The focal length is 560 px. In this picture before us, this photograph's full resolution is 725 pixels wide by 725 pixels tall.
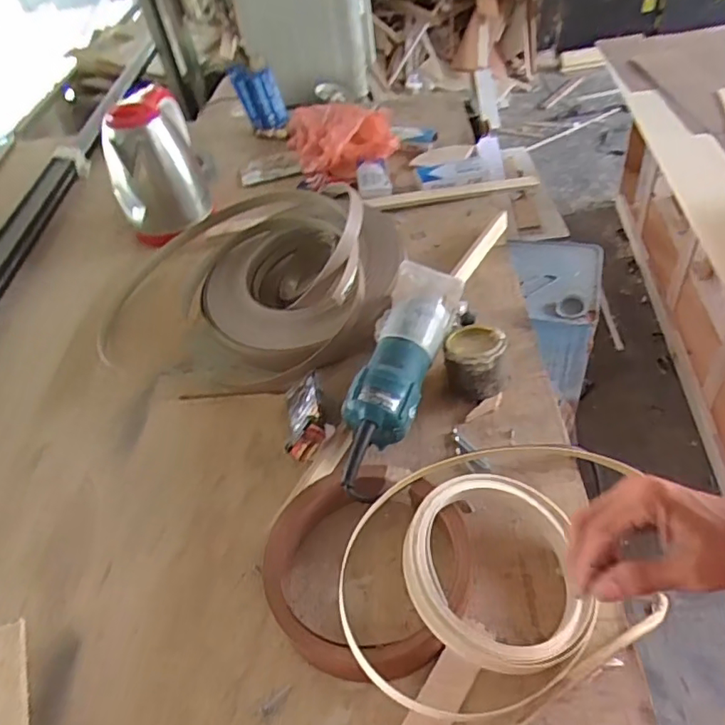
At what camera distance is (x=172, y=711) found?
0.473m

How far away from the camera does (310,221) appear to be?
808mm

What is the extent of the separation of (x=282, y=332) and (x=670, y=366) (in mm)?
1344

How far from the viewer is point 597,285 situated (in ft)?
3.236

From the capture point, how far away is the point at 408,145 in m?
1.094

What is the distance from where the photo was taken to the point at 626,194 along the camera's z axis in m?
2.053

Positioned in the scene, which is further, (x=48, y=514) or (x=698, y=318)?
(x=698, y=318)

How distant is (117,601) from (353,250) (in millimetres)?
467

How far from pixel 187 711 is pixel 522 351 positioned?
0.526 metres

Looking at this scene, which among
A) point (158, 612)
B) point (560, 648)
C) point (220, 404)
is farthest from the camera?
point (220, 404)

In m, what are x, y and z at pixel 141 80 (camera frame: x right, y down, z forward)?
(-0.713, -0.911, 1.804)

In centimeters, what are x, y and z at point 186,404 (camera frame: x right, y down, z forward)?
(-22.8, 5.4, 72.3)

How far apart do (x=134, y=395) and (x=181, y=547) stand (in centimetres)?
22.5

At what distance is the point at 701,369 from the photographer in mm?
1575

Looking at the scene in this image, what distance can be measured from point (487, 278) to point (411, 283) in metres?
0.197

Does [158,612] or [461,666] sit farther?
[158,612]

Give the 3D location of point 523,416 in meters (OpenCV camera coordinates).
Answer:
(0.185, 0.063, 0.643)

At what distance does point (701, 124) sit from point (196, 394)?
51.32 inches

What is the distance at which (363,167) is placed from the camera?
1.032 meters

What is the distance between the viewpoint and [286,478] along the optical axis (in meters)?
0.624

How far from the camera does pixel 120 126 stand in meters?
0.878

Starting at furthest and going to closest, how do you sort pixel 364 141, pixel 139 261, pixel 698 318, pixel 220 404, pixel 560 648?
1. pixel 698 318
2. pixel 364 141
3. pixel 139 261
4. pixel 220 404
5. pixel 560 648

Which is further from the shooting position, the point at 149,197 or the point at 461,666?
the point at 149,197
